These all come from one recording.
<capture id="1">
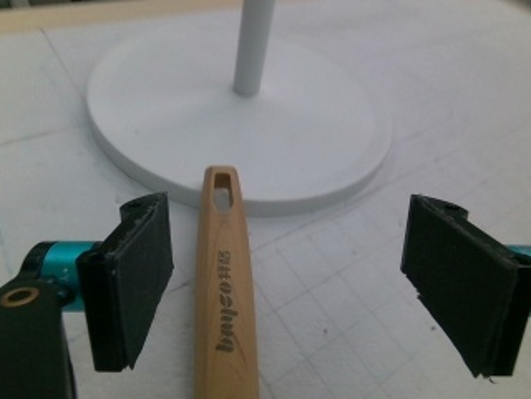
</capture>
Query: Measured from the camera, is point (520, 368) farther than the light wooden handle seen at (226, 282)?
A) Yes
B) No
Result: A) Yes
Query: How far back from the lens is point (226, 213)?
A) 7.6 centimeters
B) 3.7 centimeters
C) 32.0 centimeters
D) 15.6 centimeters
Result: D) 15.6 centimeters
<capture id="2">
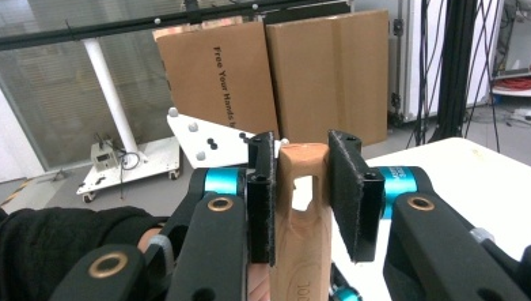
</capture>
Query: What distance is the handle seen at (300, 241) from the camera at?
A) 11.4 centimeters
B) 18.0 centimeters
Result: A) 11.4 centimeters
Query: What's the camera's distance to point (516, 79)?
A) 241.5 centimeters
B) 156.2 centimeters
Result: A) 241.5 centimeters
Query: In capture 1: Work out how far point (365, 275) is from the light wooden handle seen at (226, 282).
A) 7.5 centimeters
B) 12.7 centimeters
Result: A) 7.5 centimeters
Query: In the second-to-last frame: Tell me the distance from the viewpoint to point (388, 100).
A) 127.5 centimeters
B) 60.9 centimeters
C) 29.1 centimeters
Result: C) 29.1 centimeters
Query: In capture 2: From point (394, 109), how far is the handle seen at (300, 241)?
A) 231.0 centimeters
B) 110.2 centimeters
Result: A) 231.0 centimeters
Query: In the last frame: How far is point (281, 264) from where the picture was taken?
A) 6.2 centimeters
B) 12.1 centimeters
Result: B) 12.1 centimeters
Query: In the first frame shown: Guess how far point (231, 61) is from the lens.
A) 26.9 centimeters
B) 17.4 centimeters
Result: A) 26.9 centimeters
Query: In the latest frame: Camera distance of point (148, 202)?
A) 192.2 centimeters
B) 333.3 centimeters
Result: A) 192.2 centimeters
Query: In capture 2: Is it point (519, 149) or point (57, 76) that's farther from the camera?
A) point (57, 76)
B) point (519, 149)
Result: A) point (57, 76)
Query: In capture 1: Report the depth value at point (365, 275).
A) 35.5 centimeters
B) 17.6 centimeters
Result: B) 17.6 centimeters
